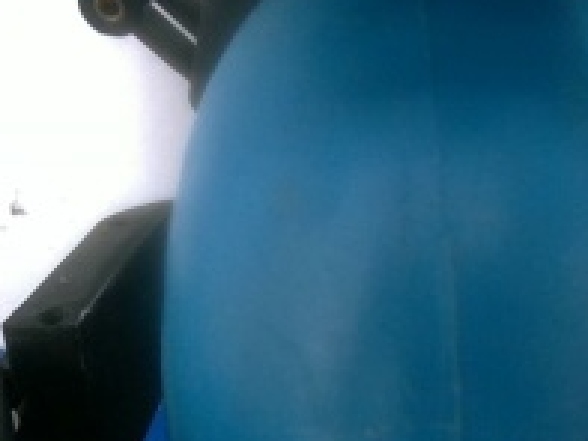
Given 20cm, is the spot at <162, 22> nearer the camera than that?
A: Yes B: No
A
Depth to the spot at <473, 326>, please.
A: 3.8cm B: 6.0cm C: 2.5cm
B
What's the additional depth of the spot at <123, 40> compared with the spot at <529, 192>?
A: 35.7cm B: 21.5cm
B
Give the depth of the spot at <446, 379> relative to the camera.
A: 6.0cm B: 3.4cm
A
